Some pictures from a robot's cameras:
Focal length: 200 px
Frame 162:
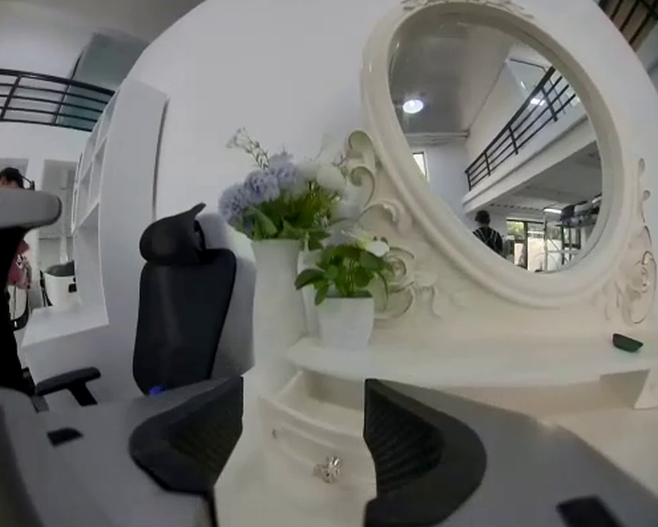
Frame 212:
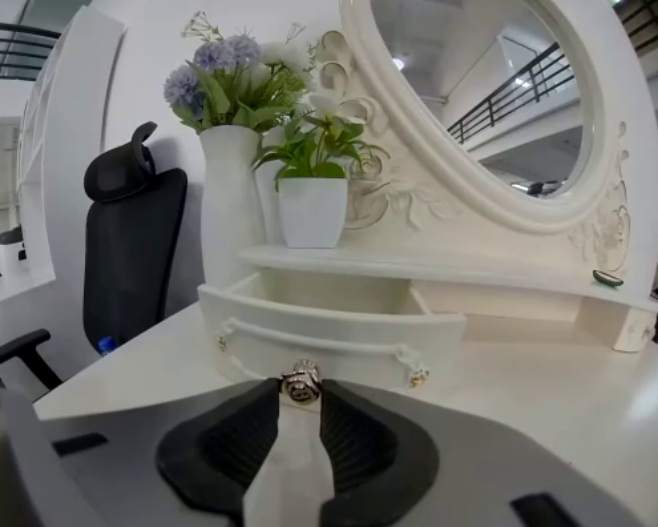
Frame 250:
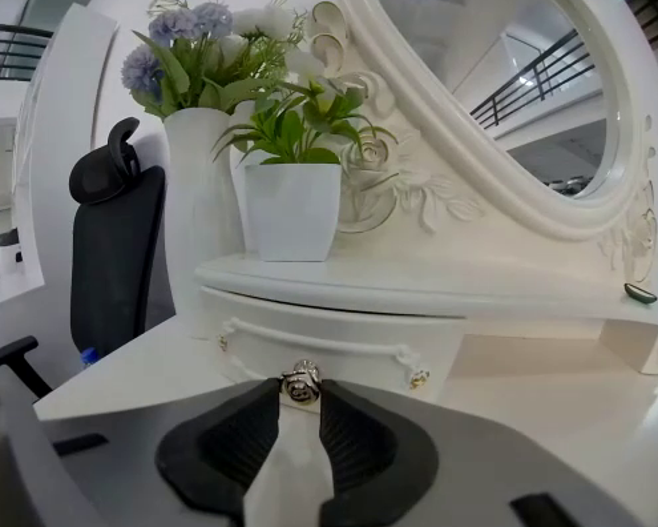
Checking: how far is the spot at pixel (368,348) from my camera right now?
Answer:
The spot at pixel (368,348) sits 108 millimetres from the camera.
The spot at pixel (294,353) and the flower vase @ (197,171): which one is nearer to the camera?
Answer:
Comparing the spot at pixel (294,353) with the flower vase @ (197,171), the nearer to the camera is the spot at pixel (294,353).
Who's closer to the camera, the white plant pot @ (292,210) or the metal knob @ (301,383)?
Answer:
Of the white plant pot @ (292,210) and the metal knob @ (301,383), the one in front from the camera's view is the metal knob.
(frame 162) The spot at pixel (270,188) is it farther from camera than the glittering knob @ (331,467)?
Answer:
yes
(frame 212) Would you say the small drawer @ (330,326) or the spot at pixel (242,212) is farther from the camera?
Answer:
Comparing how far the small drawer @ (330,326) and the spot at pixel (242,212) are from the camera, the farther is the spot at pixel (242,212).
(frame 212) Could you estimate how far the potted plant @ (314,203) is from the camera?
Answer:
The distance from the camera to the potted plant @ (314,203) is 185 millimetres.
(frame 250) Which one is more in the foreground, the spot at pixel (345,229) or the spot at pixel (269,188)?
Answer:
Comparing the spot at pixel (345,229) and the spot at pixel (269,188), the smaller distance from the camera belongs to the spot at pixel (269,188).
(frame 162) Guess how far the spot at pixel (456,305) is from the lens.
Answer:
From the lens, the spot at pixel (456,305) is about 276 millimetres away.
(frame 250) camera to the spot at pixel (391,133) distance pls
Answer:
Along the camera's viewing axis, the spot at pixel (391,133) is 191 millimetres out.
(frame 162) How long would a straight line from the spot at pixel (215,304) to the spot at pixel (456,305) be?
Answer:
The real-world distance between the spot at pixel (215,304) and the spot at pixel (456,305) is approximately 477 millimetres.
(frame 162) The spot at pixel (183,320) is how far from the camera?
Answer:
Seen from the camera, the spot at pixel (183,320) lies at a depth of 446 millimetres.
